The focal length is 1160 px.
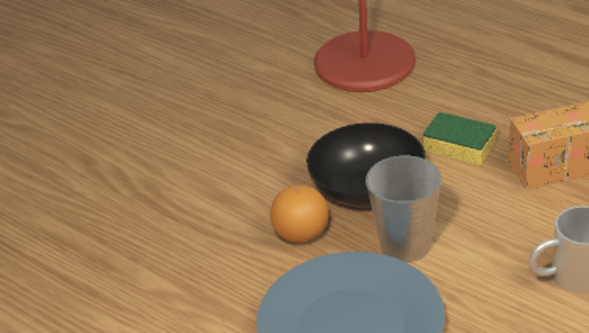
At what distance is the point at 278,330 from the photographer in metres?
1.36

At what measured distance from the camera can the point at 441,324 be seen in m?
1.33

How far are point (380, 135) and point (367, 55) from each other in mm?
226

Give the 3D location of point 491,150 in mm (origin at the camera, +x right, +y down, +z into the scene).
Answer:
(275, -22, 1615)

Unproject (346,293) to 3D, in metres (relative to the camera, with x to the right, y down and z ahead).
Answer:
(0.063, 0.155, 1.411)

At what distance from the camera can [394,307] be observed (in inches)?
54.50

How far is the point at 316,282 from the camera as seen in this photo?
1.42 m

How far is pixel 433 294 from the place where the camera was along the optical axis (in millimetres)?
1371

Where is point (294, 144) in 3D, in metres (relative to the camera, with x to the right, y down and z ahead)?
(0.000, -0.031, 1.666)

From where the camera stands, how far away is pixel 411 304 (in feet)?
4.52

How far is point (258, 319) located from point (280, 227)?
14.9 cm

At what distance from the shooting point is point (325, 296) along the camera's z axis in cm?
141.0

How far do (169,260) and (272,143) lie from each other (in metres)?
0.27

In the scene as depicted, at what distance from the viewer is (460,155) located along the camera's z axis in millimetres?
1596

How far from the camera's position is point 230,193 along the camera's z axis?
62.64 inches
